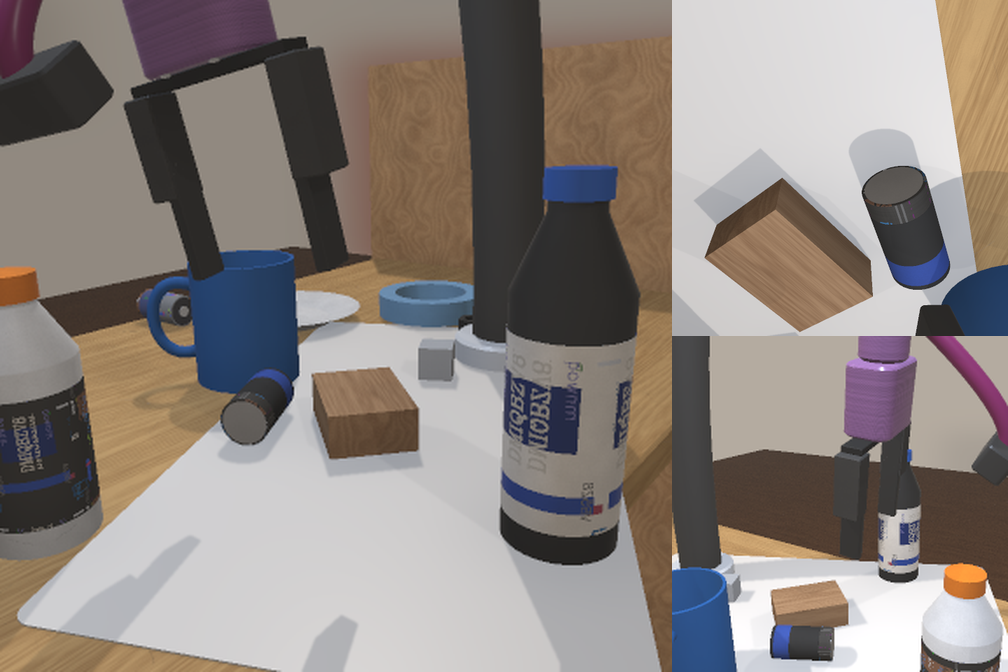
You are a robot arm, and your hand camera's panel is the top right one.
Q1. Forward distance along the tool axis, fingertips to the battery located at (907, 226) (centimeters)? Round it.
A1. 9 centimeters from the fingertips.

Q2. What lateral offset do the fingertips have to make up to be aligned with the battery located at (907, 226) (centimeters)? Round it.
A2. For the battery located at (907, 226): 7 centimeters right.

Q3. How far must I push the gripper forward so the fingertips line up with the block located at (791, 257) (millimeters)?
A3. I'd say 103 millimeters.

